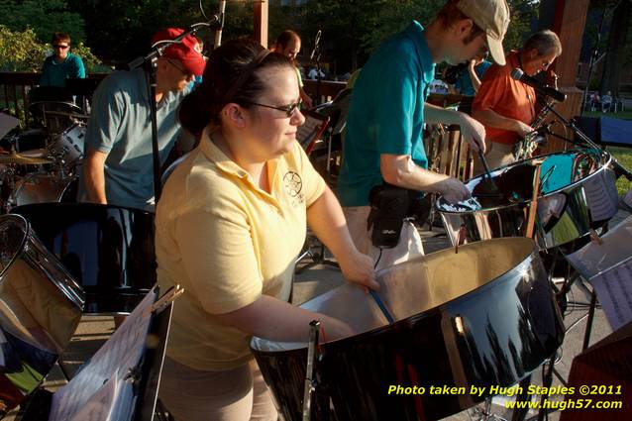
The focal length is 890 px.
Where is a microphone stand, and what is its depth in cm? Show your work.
Location: (151, 88)
Opposite edges: (155, 201), (188, 27)
Size in the image = √((188 - 155)² + (201 - 27)²) = 177 px
True size ≈ 64.7 cm
Depth = focal length · true size / size in the image = 890 · 64.7 / 177 = 325.3 cm
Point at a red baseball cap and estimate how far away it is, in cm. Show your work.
Location: (182, 50)
Opposite edges: (160, 31), (203, 69)
Size in the image = √((203 - 160)² + (69 - 31)²) = 57 px
True size ≈ 23.0 cm
Depth = focal length · true size / size in the image = 890 · 23.0 / 57 = 359.1 cm
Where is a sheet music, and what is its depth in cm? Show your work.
Location: (601, 195)
Opposite edges: (599, 171), (603, 220)
Size in the image = √((603 - 599)² + (220 - 171)²) = 49 px
True size ≈ 17.3 cm
Depth = focal length · true size / size in the image = 890 · 17.3 / 49 = 314.2 cm
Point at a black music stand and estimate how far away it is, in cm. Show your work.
Location: (308, 144)
Opposite edges: (312, 112), (312, 264)
Size in the image = 264 - 112 = 152 px
True size ≈ 77.8 cm
Depth = focal length · true size / size in the image = 890 · 77.8 / 152 = 455.5 cm
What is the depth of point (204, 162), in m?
2.372
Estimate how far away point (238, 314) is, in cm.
231.3
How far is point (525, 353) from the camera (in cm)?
229.3
